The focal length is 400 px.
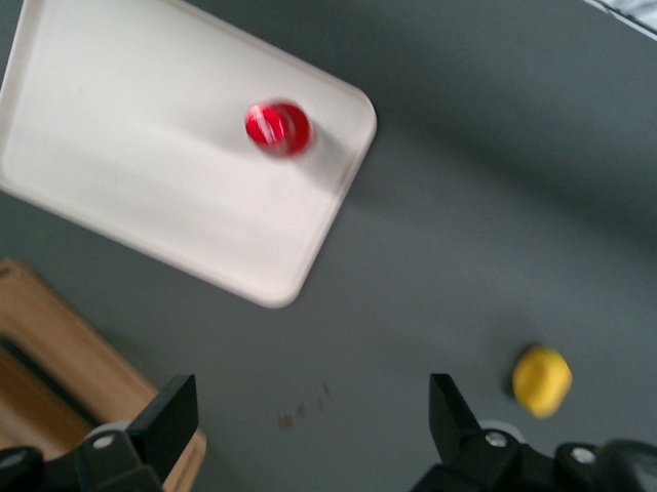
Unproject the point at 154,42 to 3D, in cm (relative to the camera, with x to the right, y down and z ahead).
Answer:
(-19.2, -21.9, 42.0)

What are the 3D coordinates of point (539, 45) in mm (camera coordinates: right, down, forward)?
(225, -220, 428)

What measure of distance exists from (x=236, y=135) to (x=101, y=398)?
0.331m

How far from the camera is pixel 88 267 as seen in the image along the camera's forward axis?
479mm

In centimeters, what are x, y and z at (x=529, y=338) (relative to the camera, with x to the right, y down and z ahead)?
(25.4, 12.0, 51.0)

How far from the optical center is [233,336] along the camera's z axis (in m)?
0.503

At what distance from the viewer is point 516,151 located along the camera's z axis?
1.490 ft

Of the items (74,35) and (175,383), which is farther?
(74,35)

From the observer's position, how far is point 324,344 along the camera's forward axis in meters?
0.507

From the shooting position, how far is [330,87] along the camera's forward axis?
43.3 centimetres

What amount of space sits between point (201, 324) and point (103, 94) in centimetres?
28.8

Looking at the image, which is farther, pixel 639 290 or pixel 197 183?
pixel 639 290

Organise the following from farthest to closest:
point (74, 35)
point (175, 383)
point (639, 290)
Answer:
point (639, 290) > point (74, 35) > point (175, 383)

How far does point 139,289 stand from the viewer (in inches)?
19.14

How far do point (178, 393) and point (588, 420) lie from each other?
2.004ft

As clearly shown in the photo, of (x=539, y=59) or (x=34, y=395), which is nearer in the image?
(x=34, y=395)

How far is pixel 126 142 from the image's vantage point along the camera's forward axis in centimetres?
44.4

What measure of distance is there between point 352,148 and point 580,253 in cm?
31.0

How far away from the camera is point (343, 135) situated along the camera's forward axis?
17.53 inches

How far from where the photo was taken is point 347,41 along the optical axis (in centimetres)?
42.4

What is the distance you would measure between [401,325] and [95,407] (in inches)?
14.21

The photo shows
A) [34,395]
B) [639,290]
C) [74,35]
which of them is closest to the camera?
[34,395]

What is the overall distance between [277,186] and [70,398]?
12.04 inches
